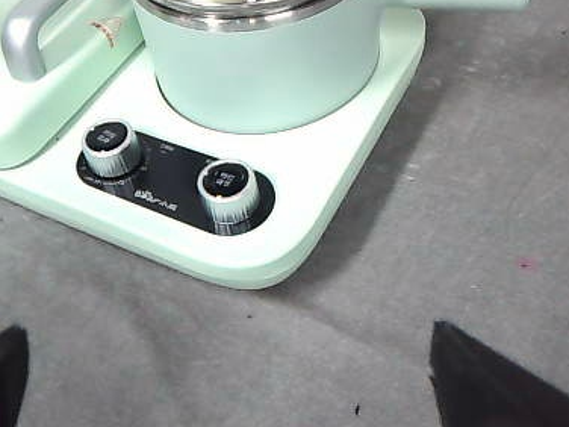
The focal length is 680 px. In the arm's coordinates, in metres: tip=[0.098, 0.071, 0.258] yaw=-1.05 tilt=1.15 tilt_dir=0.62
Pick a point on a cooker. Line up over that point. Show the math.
Cooker: at (315, 209)
Spot straight below the gripper: below the picture
Gap right in the picture ~ 0.012 m
Gap up in the picture ~ 0.189 m
Picture right, in the arm's axes = (cos(yaw), sin(yaw)) = (cos(-1.05), sin(-1.05)) = (0.498, -0.867)
Picture up, in the arm's axes = (-sin(yaw), cos(yaw)) = (0.867, 0.498)
Move = gap right * picture right + gap up * picture up = 0.012 * (0.498, -0.867) + 0.189 * (0.867, 0.498) = (0.170, 0.084) m
Goal = tip + move = (0.098, 0.071) + (0.170, 0.084) = (0.268, 0.155) m
Length of the move = sqrt(0.170**2 + 0.084**2) = 0.190 m
Lined up before the move (within 0.02 m)? 0.190 >= 0.02, so no
